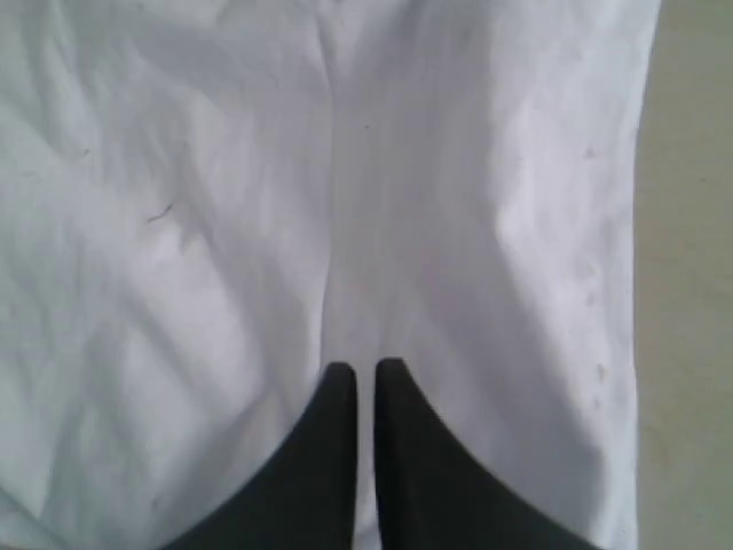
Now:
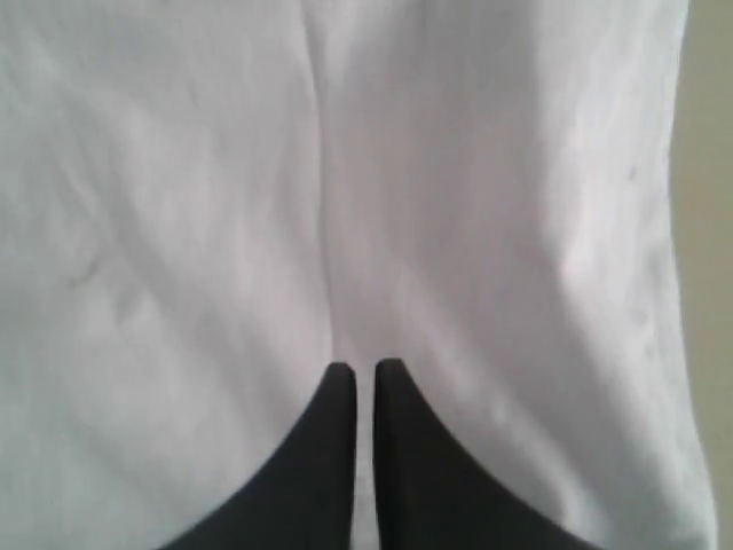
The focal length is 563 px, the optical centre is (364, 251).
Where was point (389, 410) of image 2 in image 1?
on the gripper
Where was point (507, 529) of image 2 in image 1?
on the gripper
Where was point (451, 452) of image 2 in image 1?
on the gripper
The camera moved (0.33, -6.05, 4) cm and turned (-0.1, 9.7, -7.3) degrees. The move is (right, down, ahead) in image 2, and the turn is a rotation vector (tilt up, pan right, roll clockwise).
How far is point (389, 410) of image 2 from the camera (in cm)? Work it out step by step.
Match in image 1: it moves with the camera, so can't triangulate
Estimated depth ≈ 9.4 cm
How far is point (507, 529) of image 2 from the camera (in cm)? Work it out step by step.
Match in image 1: it moves with the camera, so can't triangulate
Estimated depth ≈ 6.2 cm
